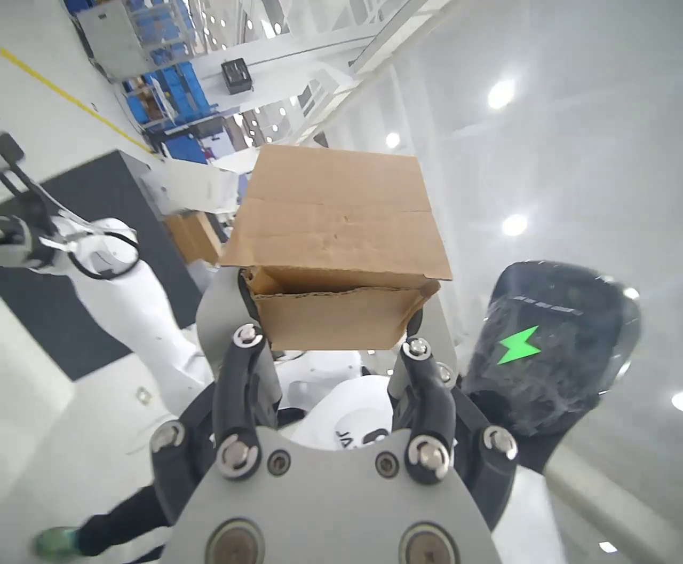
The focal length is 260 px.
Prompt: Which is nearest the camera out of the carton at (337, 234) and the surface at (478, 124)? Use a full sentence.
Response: For the carton at (337, 234) versus the surface at (478, 124), closer to the camera is the carton at (337, 234).

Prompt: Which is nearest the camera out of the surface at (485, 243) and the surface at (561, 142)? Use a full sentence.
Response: For the surface at (485, 243) versus the surface at (561, 142), closer to the camera is the surface at (561, 142).

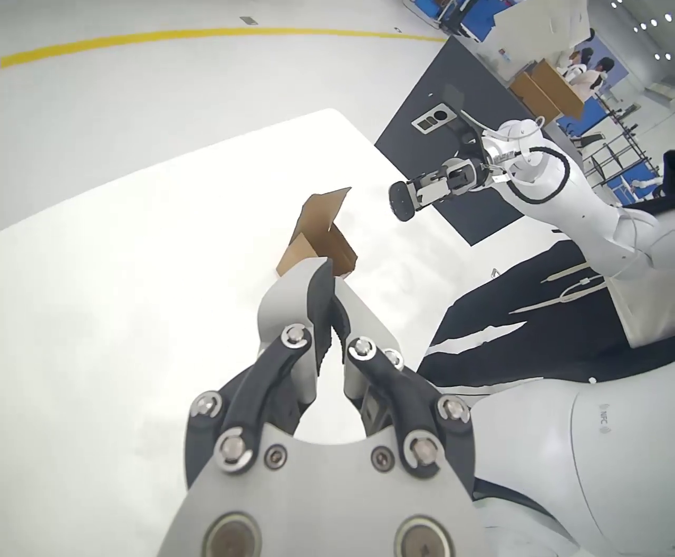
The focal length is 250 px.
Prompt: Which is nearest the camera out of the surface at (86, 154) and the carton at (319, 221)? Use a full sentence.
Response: For the surface at (86, 154) versus the carton at (319, 221), closer to the camera is the carton at (319, 221).

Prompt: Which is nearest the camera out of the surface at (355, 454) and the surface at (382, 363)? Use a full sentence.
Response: For the surface at (355, 454) versus the surface at (382, 363), closer to the camera is the surface at (355, 454).

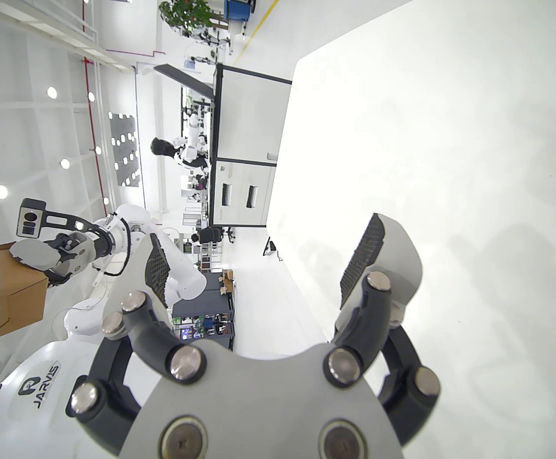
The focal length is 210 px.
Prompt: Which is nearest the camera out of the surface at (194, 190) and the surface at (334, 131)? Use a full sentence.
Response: For the surface at (194, 190) versus the surface at (334, 131), closer to the camera is the surface at (334, 131).

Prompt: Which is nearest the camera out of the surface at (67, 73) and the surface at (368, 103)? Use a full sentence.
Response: For the surface at (67, 73) versus the surface at (368, 103), closer to the camera is the surface at (368, 103).

